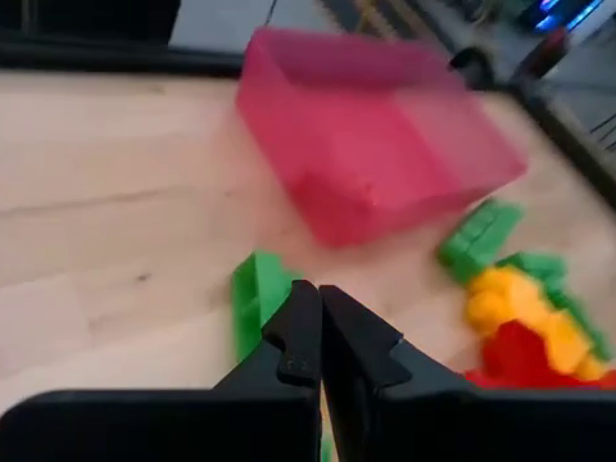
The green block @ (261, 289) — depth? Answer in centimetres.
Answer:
~23.6 cm
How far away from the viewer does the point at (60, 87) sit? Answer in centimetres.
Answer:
~28.6 cm
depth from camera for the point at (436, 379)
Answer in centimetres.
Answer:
~6.1 cm
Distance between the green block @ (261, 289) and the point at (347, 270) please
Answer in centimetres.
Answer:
~10.4 cm
